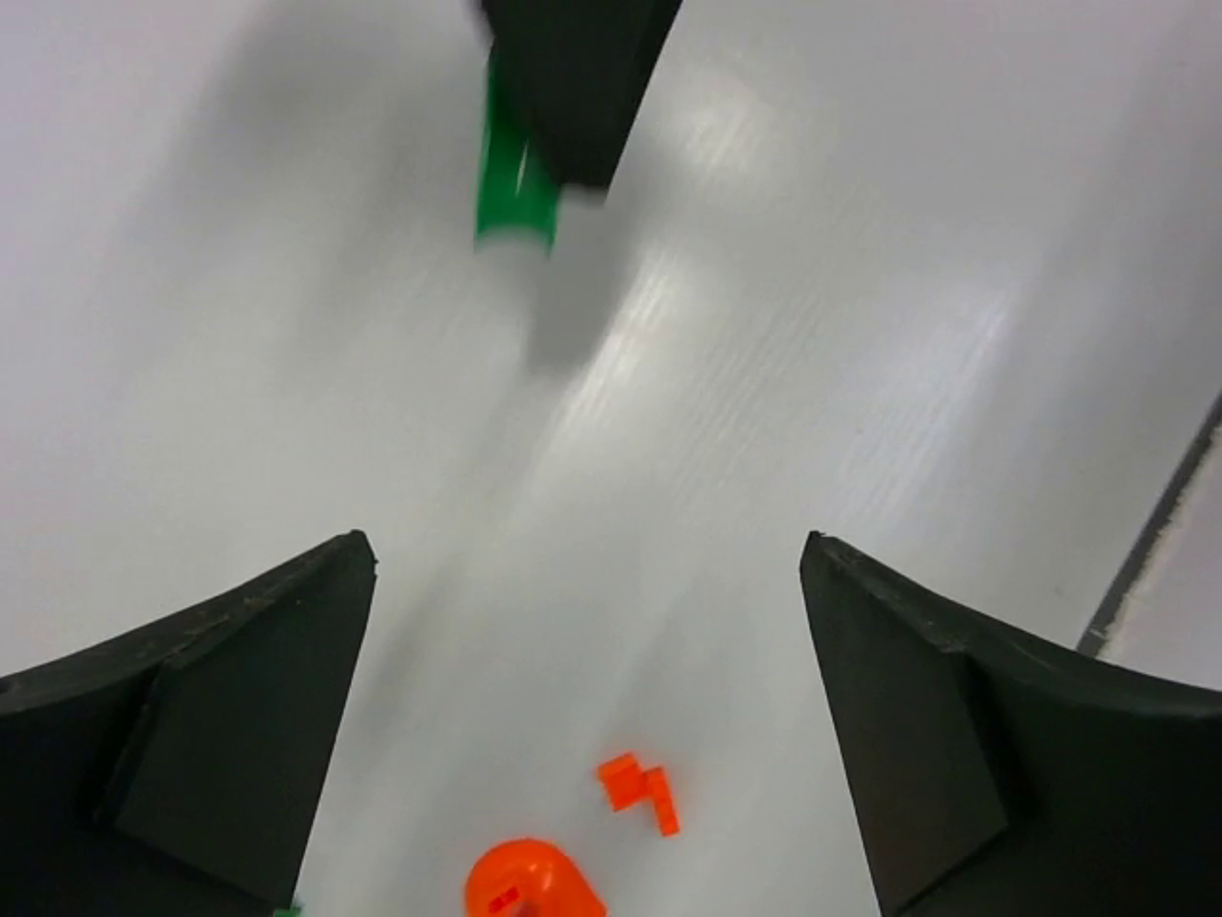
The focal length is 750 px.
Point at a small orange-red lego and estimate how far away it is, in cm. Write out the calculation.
Location: (636, 788)
Opposite edges: (614, 809), (668, 785)
Size in pixels = sqrt((668 - 614)**2 + (809 - 785)**2) = 59 px
True size ~ 2.3 cm
Distance from the camera = focal length * true size / size in pixels = 750 * 2.3 / 59 = 29.2 cm
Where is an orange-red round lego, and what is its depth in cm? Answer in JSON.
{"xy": [524, 881], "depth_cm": 28.8}
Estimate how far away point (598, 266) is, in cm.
29.4
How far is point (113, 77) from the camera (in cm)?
28.2
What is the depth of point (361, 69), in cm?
28.8
